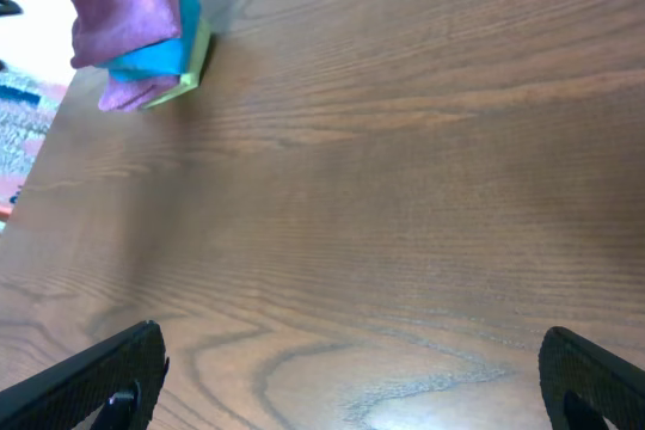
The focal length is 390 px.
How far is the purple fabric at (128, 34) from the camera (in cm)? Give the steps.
Physical span ~ 14.6 cm
Endpoints: (73, 34), (180, 34)
Span in the image = 180 - 73 = 107 px
Depth = focal length * physical span / span in the image = 390 * 14.6 / 107 = 53.2 cm
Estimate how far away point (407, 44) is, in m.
0.361
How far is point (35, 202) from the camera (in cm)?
74.6
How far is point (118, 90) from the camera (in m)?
0.581
